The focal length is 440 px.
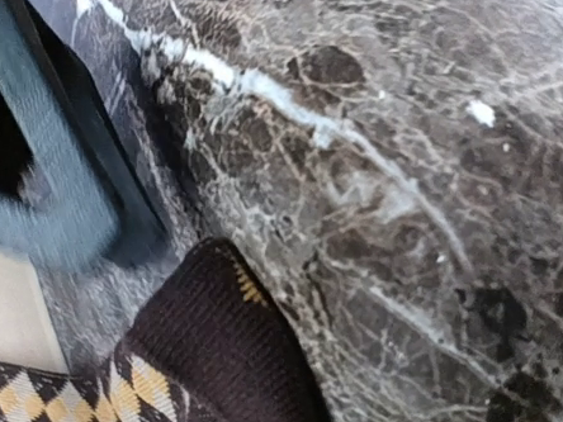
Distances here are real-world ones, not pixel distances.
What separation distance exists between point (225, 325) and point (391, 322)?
0.036m

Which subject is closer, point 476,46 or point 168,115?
point 476,46

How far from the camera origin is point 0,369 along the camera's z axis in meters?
0.182

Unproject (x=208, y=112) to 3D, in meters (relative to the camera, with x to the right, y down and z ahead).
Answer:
(-0.019, -0.026, 0.111)

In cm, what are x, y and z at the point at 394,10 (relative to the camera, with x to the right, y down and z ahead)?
(2.0, -3.7, 7.3)

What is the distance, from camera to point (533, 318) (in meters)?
0.060

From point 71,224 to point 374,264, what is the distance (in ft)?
0.192

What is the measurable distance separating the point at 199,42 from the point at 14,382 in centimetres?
18.4

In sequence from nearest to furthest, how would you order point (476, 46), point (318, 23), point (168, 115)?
point (476, 46) → point (318, 23) → point (168, 115)

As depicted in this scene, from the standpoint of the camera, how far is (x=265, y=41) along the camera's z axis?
0.312 feet

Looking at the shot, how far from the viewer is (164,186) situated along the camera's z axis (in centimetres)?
12.8

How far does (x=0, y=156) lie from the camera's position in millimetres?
124

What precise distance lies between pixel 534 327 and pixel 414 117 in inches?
1.61

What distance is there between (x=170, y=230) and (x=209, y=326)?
0.146ft

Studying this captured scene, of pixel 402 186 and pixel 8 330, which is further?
pixel 8 330

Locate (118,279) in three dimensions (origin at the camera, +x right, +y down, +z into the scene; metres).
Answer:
(-0.062, 0.025, 0.156)

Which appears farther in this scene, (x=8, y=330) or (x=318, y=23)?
(x=8, y=330)

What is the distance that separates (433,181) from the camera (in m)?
0.071

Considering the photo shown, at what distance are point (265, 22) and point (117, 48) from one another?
0.079m

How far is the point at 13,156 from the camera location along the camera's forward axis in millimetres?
125

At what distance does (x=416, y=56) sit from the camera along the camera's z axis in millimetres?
71

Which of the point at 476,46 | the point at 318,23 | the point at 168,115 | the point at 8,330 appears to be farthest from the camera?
the point at 8,330

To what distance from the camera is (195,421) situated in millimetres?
100
